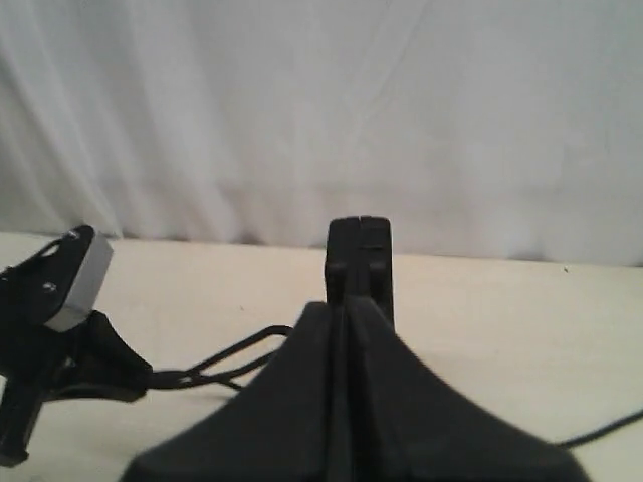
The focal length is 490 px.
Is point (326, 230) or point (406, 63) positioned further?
point (326, 230)

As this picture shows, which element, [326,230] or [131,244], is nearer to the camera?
[326,230]

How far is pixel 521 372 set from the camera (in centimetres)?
56.7

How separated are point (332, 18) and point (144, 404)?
49.1cm

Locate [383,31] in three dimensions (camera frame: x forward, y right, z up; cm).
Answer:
(55.6, 7.0, 21.2)

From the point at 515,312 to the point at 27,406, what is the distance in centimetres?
54.5

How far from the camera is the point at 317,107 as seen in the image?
626mm

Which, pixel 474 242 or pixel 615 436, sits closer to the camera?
pixel 615 436

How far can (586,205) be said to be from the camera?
63.4 cm

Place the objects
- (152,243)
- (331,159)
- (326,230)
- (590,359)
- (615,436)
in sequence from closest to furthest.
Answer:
(615,436)
(590,359)
(331,159)
(326,230)
(152,243)

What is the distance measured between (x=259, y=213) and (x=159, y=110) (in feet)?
0.664

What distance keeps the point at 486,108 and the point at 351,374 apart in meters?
0.540

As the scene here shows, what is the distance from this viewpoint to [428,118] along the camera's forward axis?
1.988 ft

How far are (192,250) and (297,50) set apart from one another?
382 millimetres

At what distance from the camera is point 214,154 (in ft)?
2.301

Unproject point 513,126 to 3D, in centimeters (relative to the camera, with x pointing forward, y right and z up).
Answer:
(58.9, 22.9, 11.3)

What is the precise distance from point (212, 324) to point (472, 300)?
0.351 meters

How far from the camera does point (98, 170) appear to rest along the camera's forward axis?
2.500 feet

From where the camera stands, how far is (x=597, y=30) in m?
0.512

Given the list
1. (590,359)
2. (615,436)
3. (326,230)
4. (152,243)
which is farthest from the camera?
(152,243)

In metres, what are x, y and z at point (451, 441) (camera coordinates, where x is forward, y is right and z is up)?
(0.059, 0.016, -0.026)

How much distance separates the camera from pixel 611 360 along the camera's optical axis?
56.8cm

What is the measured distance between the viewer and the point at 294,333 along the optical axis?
0.322 ft
